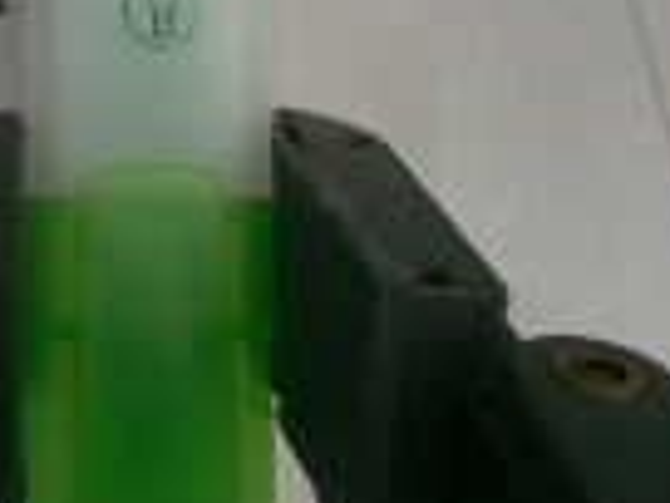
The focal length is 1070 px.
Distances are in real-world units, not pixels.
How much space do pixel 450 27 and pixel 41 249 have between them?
0.10 m

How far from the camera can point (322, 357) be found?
82mm

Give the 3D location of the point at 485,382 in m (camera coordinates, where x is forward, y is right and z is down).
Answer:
(0.078, 0.009, 0.008)

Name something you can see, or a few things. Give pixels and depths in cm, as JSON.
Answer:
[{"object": "green cap", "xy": [145, 387], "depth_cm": 8.2}]

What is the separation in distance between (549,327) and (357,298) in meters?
0.09

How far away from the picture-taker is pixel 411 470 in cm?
7.8

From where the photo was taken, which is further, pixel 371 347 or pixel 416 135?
pixel 416 135

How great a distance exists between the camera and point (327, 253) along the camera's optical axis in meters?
0.08

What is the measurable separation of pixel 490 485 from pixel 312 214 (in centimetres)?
2.2

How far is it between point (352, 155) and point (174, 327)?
0.02 metres

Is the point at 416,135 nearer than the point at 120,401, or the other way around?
the point at 120,401

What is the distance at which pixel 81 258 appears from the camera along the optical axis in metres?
0.08

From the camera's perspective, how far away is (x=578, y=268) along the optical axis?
0.17 m

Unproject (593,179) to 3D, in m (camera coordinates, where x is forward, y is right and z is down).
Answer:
(0.168, 0.035, -0.011)

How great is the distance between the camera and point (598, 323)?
16.5cm

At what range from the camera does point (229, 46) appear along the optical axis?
83 mm

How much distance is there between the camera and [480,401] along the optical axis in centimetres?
7.8
